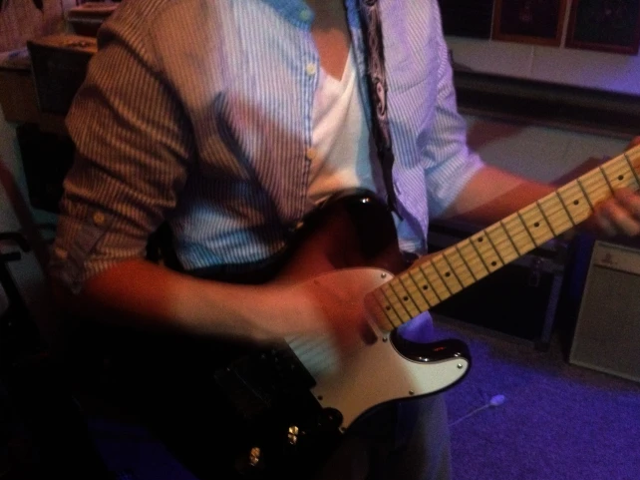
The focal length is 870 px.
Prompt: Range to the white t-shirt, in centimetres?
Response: 110.1

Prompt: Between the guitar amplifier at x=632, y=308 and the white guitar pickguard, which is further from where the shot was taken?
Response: guitar amplifier

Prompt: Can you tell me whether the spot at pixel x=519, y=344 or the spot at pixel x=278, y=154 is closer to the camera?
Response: spot at pixel x=278, y=154

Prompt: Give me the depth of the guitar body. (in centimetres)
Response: 111.9

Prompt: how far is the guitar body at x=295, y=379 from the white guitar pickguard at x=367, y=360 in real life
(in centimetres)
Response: 9.6

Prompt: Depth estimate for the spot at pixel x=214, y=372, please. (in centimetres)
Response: 108.9

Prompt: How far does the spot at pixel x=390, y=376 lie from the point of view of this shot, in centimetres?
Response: 113.4

